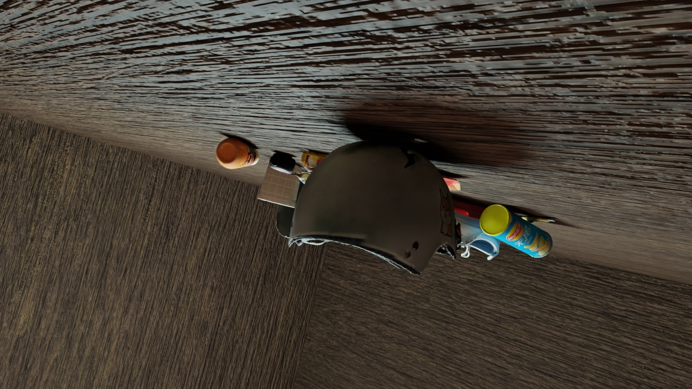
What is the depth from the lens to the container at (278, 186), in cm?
130.7
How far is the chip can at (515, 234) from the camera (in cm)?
113.2
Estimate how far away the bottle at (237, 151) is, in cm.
110.6
